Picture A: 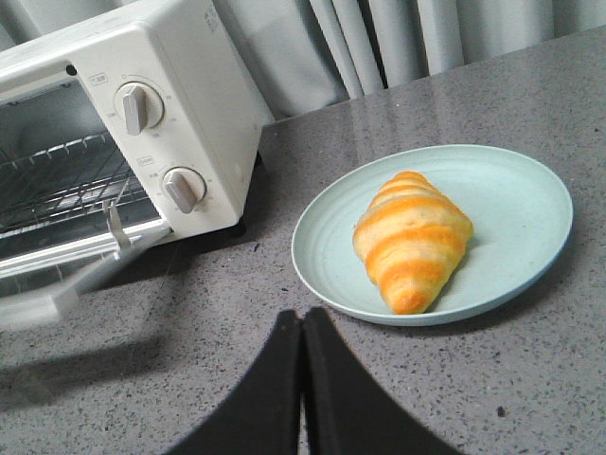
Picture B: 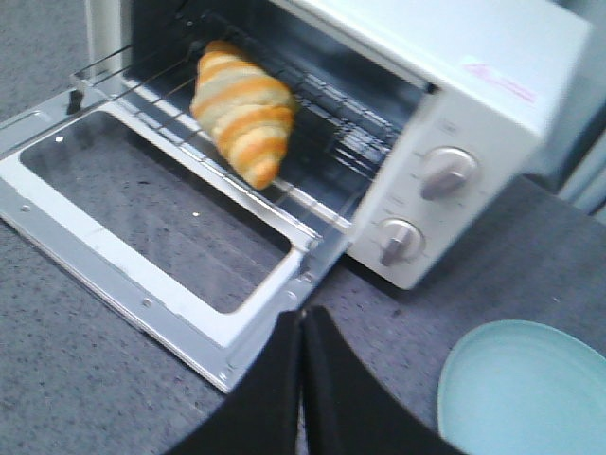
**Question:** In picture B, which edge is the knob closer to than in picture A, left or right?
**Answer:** right

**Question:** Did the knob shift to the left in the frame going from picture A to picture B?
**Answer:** no

